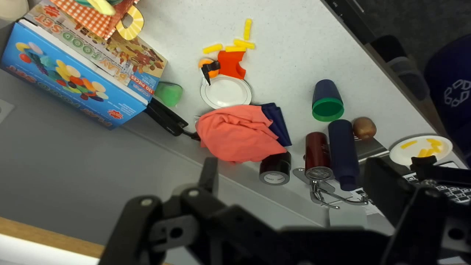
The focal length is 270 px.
[INFO] width of the white plate seen at [228, 93] (m): 0.149
[INFO] the coral cloth seen at [237, 137]–the navy cloth seen at [272, 110] distance (m): 0.150
[INFO] the coral cloth seen at [237, 137] camera distance (m): 0.898
[INFO] range to the navy cloth seen at [272, 110] (m): 0.834
